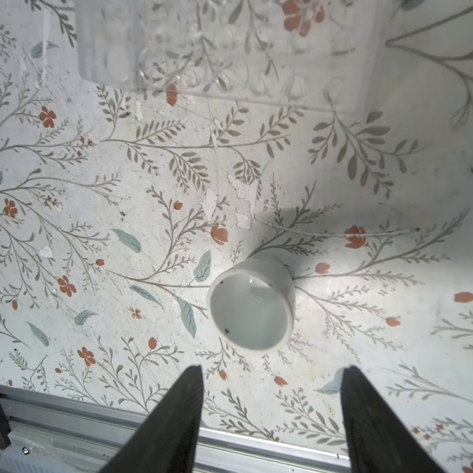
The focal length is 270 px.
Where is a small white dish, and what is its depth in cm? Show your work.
Pixel: (251, 293)
Edge pixels: (207, 304), (294, 304)
Apparent size = 294 − 207 = 87 px
True size ≈ 4.5 cm
Depth = focal length × true size / apparent size = 270 × 4.5 / 87 = 14.0 cm
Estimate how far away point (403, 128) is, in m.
0.12
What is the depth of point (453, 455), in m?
0.16
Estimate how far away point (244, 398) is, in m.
0.19
